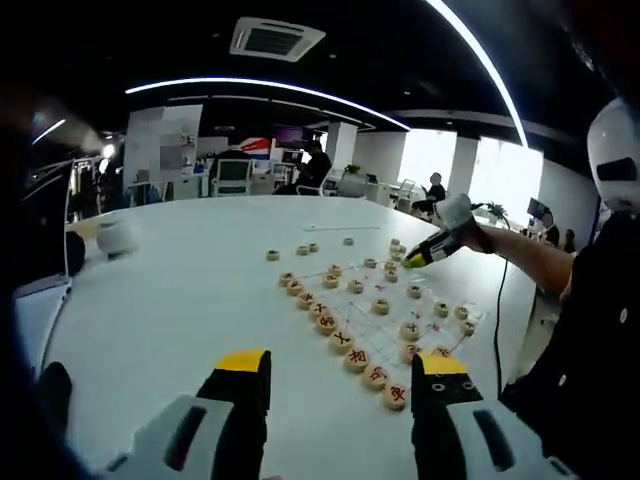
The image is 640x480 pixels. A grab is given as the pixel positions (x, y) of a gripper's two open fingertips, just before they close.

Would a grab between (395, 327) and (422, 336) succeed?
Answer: Yes

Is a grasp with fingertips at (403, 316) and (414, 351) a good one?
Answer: No

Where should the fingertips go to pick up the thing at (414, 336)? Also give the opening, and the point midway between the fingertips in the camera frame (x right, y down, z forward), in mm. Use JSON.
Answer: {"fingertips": [[393, 326], [425, 340]], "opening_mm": 49, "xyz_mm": [99, 100, 259]}

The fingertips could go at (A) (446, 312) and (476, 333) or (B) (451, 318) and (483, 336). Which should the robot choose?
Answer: B

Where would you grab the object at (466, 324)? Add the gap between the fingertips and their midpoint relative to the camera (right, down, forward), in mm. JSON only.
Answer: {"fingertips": [[455, 321], [478, 335]], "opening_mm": 47, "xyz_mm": [207, 111, 273]}

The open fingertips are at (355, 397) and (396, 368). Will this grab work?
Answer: Yes

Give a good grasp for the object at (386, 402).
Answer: [[346, 382], [380, 359]]

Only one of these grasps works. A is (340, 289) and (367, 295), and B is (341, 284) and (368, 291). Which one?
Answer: B

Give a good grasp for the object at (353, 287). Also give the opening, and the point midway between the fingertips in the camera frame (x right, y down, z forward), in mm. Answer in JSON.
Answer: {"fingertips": [[342, 284], [368, 290]], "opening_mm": 45, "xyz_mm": [33, 49, 347]}

